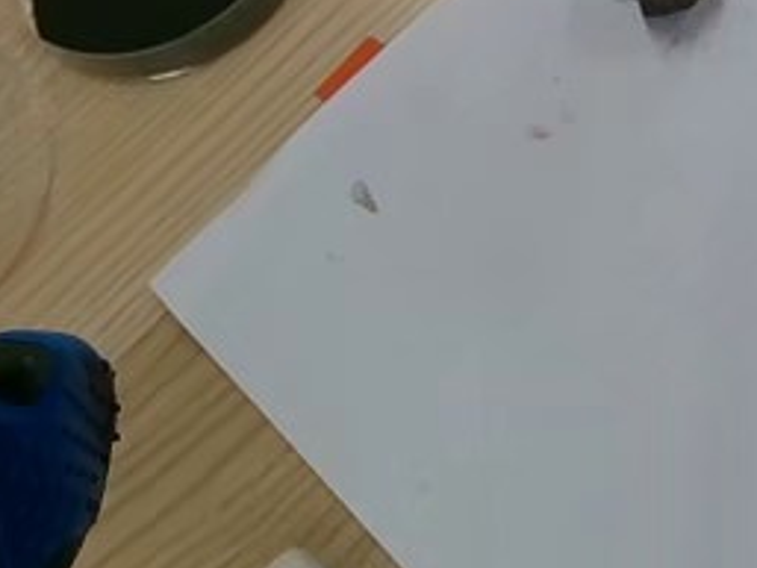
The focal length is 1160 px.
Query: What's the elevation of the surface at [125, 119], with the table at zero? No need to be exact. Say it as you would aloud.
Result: zero centimetres
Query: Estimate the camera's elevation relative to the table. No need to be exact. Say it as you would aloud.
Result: twenty-four centimetres
